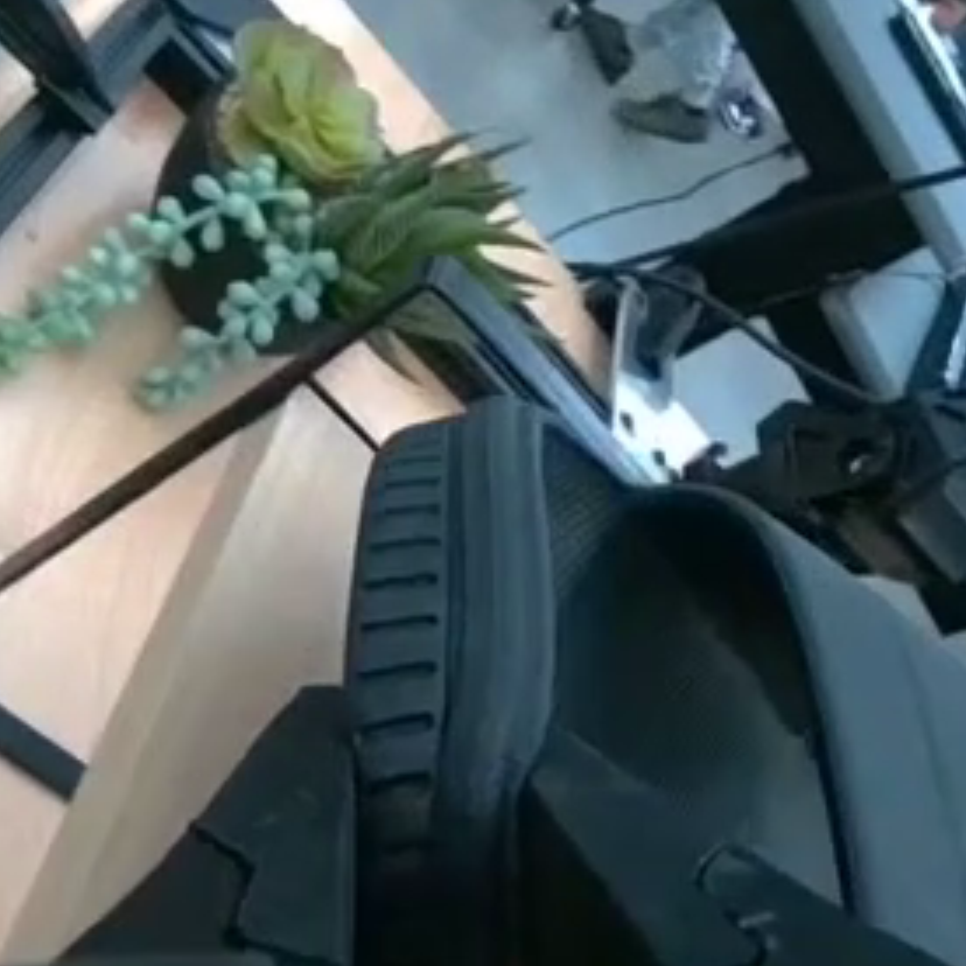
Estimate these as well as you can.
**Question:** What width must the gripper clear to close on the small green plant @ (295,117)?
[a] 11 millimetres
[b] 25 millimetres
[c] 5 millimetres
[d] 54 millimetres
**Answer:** [d] 54 millimetres

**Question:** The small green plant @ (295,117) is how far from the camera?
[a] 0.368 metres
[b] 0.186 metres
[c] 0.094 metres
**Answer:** [a] 0.368 metres

